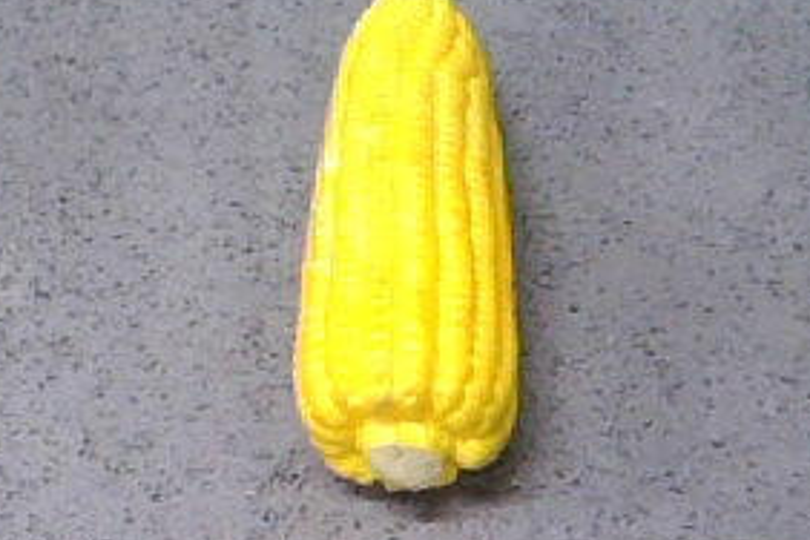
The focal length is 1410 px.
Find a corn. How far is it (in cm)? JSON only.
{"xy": [409, 351], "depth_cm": 30.6}
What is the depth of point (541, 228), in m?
0.395
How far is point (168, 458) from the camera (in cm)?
34.3
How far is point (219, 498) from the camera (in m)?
0.335
